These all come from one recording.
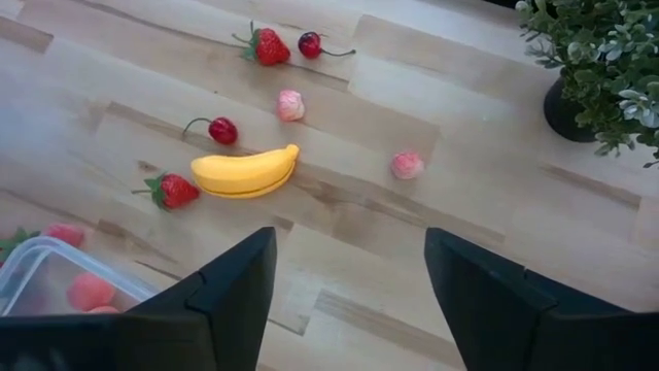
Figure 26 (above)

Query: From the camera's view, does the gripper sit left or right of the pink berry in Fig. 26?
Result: right
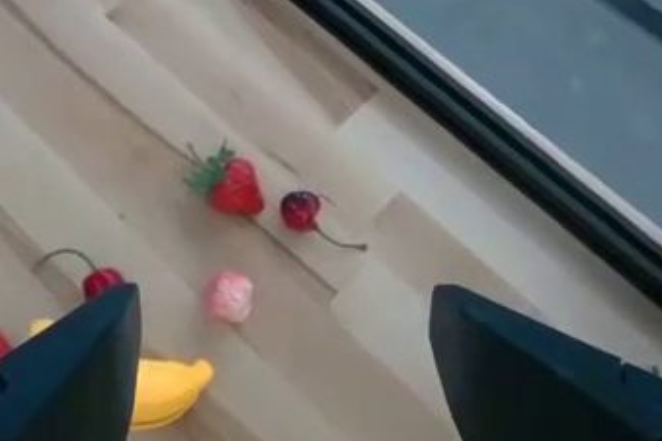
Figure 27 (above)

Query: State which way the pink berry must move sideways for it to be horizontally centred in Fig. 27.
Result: right
